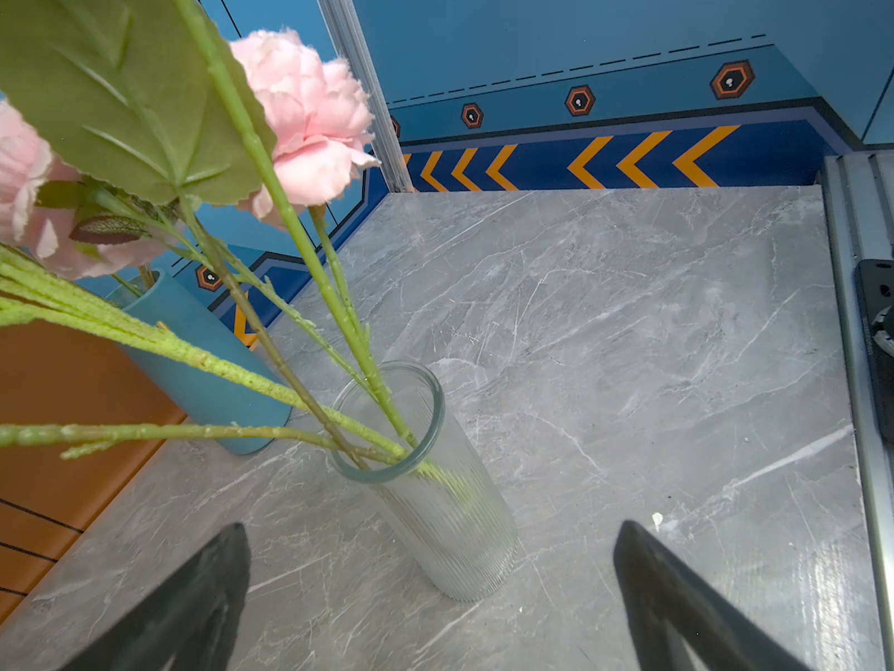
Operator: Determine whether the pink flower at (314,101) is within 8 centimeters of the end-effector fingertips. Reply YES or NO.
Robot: NO
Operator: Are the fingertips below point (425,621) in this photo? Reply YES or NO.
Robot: NO
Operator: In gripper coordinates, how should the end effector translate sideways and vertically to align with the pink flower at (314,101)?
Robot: left: 4.2 centimeters, up: 9.5 centimeters
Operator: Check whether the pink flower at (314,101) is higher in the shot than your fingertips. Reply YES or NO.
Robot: YES
